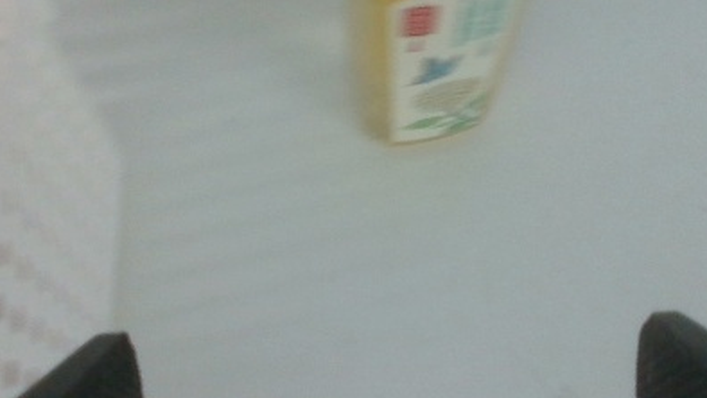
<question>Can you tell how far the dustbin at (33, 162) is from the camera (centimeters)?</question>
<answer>25.4 cm</answer>
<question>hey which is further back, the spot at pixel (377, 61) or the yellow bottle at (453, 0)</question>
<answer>The spot at pixel (377, 61)</answer>
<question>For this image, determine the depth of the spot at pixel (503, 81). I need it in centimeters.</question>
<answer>37.0 cm</answer>
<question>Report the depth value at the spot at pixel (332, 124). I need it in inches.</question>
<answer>14.5 in</answer>
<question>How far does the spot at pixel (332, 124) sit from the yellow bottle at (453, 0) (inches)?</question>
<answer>5.3 in</answer>
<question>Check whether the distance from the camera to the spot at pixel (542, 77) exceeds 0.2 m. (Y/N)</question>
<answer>Y</answer>
